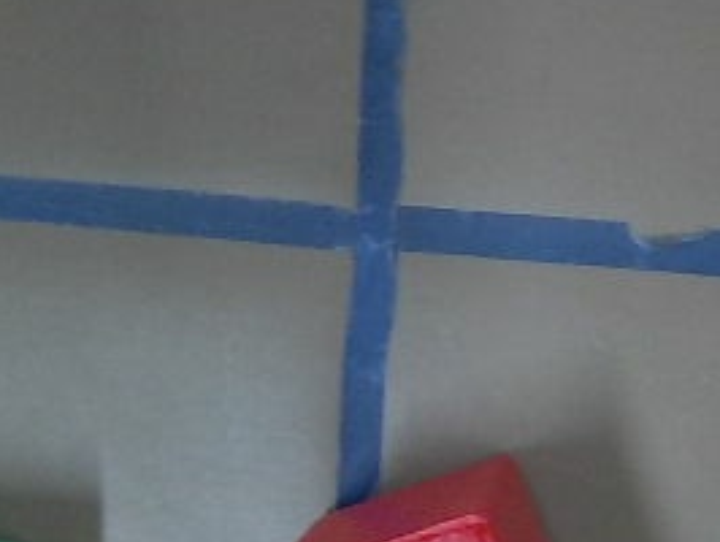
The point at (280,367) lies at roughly 29 centimeters from the camera.
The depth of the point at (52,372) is 30 centimeters.
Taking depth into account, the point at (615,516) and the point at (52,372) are 13 centimeters apart.
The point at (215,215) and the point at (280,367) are 4 centimeters apart.
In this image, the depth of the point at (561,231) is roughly 27 centimeters.
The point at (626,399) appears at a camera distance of 27 centimeters.
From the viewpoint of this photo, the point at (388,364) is 28 centimeters away.
